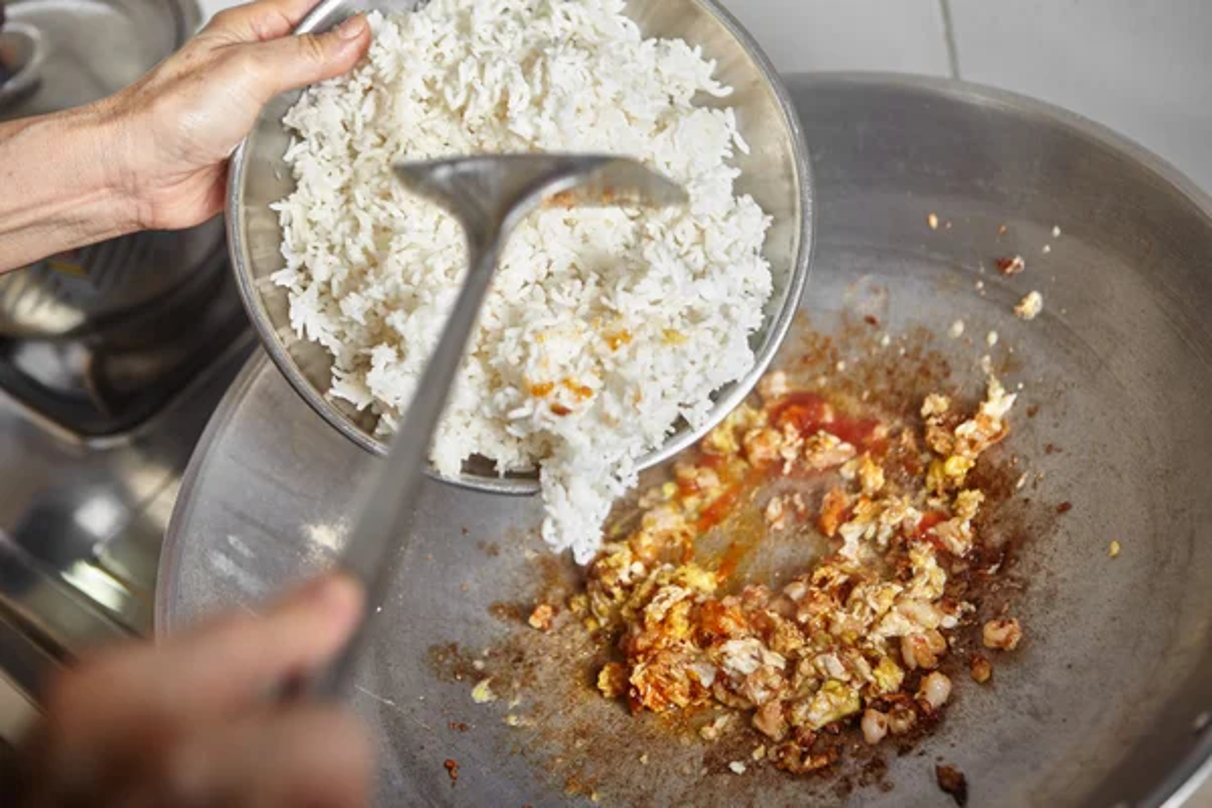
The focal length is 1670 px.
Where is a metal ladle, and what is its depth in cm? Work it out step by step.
Location: (487, 233)
Edge pixels: (318, 693), (548, 156)
Apparent span = sqrt((548 - 318)^2 + (693 - 156)^2) = 584 px
True span ≈ 20.0 cm
Distance = focal length * true span / apparent span = 1670 * 20.0 / 584 = 57.2 cm
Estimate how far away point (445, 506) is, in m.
0.72
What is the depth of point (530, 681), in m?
0.68
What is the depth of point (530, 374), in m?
0.60
